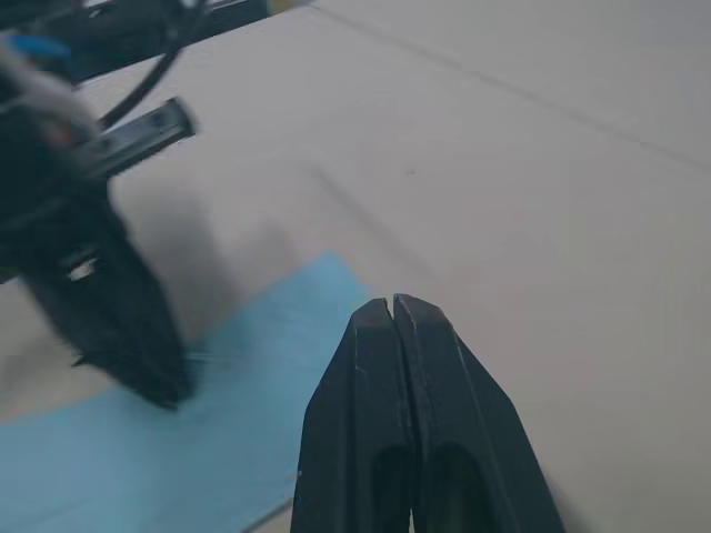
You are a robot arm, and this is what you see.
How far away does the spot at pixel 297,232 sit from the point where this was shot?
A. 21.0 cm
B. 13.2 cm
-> A
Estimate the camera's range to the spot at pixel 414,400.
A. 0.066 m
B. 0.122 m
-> A
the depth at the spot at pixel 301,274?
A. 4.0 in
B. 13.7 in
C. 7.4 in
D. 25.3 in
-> C
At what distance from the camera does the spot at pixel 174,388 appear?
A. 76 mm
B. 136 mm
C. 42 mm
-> B
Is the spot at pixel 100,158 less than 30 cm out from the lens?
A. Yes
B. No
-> A
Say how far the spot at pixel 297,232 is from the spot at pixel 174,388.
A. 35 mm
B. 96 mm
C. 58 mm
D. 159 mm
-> B
